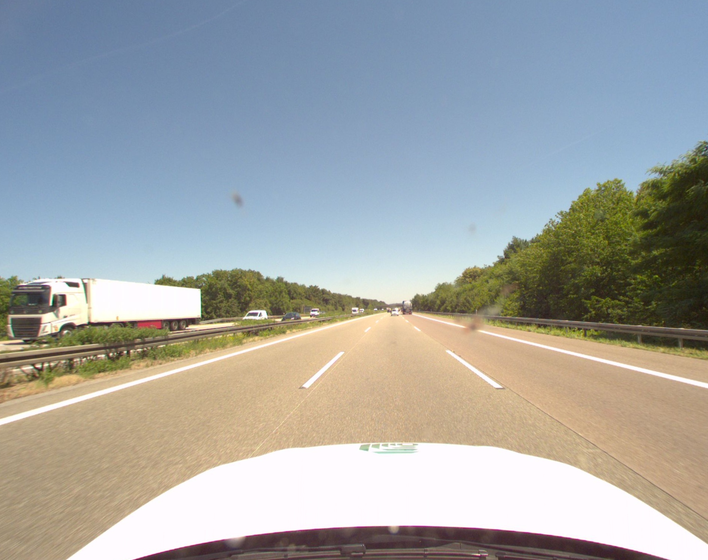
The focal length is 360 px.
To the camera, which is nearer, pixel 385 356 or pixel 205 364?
pixel 205 364

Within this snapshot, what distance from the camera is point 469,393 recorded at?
6161mm

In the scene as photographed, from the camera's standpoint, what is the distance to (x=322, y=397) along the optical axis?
6.21m

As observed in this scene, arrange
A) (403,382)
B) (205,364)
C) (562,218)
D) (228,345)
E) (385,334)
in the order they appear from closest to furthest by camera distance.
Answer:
(403,382)
(205,364)
(228,345)
(385,334)
(562,218)

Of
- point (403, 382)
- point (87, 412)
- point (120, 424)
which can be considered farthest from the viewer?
point (403, 382)

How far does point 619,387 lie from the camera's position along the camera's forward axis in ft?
20.0

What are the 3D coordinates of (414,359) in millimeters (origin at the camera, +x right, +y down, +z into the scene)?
(1812, 2333, 10450)

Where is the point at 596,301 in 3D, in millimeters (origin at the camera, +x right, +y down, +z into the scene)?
(16103, 1394, 22710)

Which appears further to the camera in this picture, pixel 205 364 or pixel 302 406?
pixel 205 364

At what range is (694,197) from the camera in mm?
13599

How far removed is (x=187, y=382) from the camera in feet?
26.3

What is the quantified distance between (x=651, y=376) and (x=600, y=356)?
3.30m

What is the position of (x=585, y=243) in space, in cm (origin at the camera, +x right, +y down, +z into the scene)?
(1739, -270, 2595)

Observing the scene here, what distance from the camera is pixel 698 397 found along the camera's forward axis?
5242mm

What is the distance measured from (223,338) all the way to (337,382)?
11296 millimetres

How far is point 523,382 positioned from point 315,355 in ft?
22.8

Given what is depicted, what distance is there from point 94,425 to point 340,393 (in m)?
3.56

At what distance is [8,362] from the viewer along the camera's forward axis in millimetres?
8164

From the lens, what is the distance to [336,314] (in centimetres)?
5354

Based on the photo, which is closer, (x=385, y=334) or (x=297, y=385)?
(x=297, y=385)

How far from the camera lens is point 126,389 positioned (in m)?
7.50

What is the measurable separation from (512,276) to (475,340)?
3411 cm

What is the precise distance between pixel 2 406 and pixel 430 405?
291 inches
